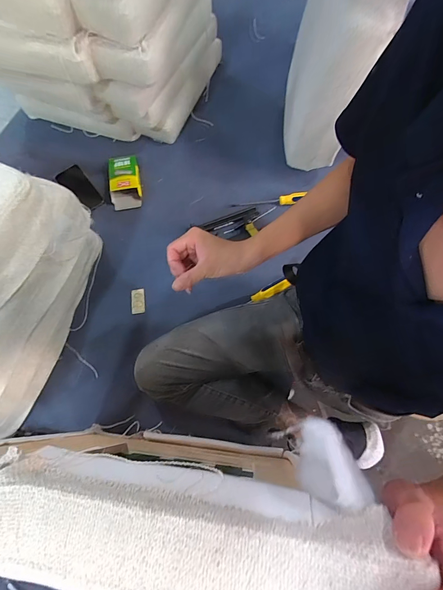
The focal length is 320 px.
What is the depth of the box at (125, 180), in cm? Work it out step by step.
Edge pixels: (120, 157), (128, 209)
True size ≈ 14.8 cm
Size in the image = √((128 - 120)² + (209 - 157)²) = 53 px
Distance from the camera = focal length · true size / size in the image = 320 · 14.8 / 53 = 89.4 cm
